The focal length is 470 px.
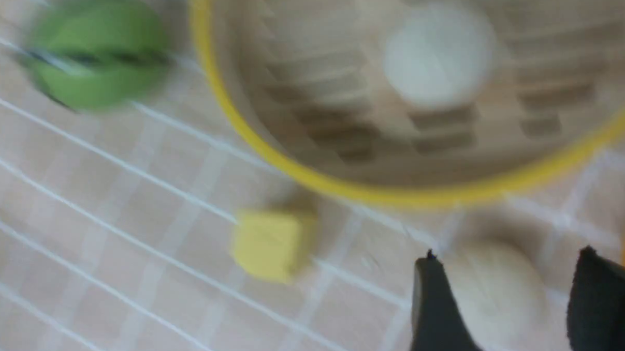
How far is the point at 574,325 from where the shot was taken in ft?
0.385

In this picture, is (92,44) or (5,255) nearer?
(92,44)

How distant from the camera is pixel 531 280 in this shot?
0.239 m

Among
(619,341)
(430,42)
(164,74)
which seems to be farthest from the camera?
(164,74)

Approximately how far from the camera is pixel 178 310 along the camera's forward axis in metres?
0.301

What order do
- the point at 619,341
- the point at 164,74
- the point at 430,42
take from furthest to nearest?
the point at 164,74 → the point at 430,42 → the point at 619,341

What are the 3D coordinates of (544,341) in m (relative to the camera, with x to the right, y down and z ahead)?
(0.119, 0.086, 0.242)

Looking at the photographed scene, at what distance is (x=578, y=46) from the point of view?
0.240m

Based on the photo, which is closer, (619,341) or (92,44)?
(619,341)

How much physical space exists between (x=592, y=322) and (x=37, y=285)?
13.75 inches

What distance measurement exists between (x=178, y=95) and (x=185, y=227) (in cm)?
8.9

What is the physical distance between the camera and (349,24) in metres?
0.277

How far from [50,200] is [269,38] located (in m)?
0.198

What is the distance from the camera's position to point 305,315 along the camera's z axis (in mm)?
276

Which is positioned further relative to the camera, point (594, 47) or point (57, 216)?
point (57, 216)

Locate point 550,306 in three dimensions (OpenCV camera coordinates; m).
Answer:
(0.123, 0.068, 0.243)

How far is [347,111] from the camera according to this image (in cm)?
27.2

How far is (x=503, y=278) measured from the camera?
0.240 metres

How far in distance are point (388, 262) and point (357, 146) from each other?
6.9 cm

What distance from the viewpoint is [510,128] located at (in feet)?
0.815

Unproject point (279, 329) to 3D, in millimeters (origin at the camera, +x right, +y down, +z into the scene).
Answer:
(-19, 92, 280)

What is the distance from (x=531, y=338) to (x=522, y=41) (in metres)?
0.155

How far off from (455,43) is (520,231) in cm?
10.5
